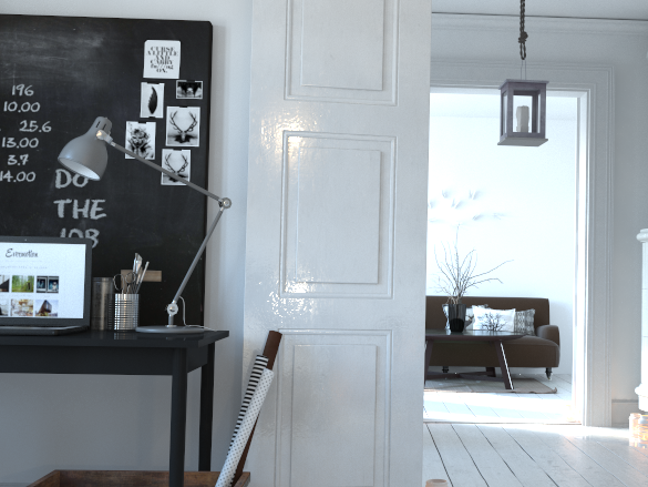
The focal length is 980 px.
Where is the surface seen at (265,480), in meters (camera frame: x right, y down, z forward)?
(-0.21, 0.85, 3.55)

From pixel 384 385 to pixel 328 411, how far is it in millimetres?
227

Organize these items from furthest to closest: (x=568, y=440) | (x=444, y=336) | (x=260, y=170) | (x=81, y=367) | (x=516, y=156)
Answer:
(x=516, y=156) > (x=444, y=336) > (x=568, y=440) > (x=260, y=170) > (x=81, y=367)

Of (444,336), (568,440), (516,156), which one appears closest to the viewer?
(568,440)

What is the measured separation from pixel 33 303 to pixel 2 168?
24.9 inches

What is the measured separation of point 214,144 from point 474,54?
348cm

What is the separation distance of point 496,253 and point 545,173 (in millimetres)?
1039

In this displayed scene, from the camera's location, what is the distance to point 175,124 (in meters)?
3.72

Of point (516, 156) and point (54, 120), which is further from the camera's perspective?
point (516, 156)

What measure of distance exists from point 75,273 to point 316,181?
35.1 inches

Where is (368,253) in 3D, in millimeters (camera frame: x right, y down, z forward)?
(164, 37, 3621)

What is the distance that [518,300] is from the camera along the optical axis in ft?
34.2

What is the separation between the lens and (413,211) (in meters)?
3.64

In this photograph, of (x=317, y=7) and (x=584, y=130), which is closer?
(x=317, y=7)

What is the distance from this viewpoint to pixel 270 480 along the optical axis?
140 inches

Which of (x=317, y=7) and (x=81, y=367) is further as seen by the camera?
(x=317, y=7)

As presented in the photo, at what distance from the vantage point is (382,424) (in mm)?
3609

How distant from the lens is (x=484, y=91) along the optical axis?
6.86 metres

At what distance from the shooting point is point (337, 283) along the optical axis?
11.8 ft

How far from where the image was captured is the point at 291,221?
3.60m

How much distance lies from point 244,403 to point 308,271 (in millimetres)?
533

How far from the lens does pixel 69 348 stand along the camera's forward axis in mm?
3034

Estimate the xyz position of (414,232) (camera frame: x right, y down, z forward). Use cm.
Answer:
(34, -4, 364)
